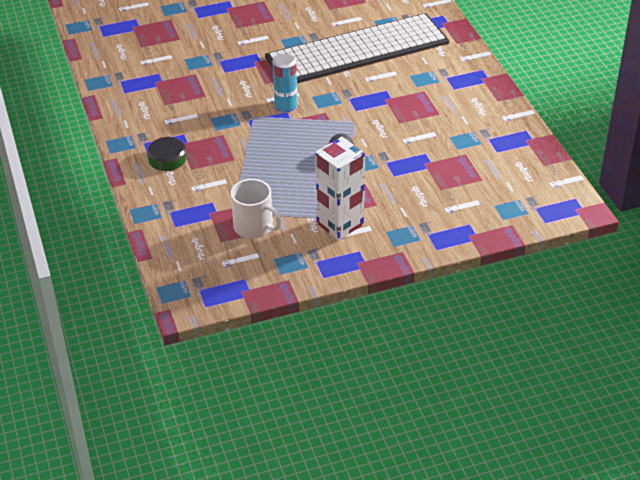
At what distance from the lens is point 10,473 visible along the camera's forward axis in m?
3.458

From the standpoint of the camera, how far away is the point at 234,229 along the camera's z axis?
2.739m

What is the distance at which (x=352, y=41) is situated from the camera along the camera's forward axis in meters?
3.203

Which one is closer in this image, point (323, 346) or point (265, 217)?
point (265, 217)

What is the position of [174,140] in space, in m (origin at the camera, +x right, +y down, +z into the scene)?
(-0.321, -0.220, 2.904)

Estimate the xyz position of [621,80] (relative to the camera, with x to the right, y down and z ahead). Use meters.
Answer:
(0.907, -0.480, 3.955)

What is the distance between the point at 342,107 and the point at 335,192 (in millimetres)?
461

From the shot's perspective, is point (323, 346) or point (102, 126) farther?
point (323, 346)

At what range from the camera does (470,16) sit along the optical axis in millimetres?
4975

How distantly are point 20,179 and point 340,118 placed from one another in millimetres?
814

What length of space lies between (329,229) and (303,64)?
22.83 inches

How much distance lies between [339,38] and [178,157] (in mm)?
586

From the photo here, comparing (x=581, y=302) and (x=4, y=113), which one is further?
(x=581, y=302)

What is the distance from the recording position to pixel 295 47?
318.6 cm

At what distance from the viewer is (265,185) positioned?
8.884 feet

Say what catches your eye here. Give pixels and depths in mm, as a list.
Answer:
- keyboard (363, 47): 3183 mm

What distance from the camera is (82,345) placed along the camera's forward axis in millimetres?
3783

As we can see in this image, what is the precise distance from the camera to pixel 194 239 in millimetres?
2723
